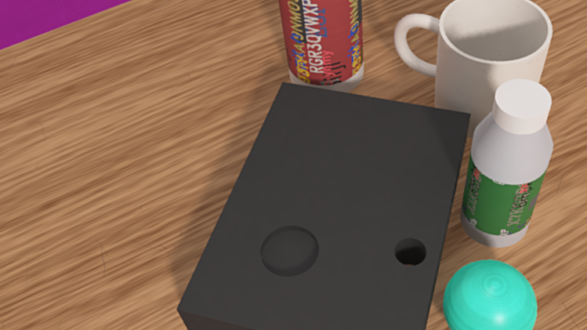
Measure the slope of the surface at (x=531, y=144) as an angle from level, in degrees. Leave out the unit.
67
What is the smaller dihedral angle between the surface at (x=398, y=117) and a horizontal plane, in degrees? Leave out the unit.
0
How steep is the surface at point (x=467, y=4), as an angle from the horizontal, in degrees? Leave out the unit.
90
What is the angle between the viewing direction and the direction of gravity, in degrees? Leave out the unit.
39
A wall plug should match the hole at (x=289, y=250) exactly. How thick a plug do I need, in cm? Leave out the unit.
4
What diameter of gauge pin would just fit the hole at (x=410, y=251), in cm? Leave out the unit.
2
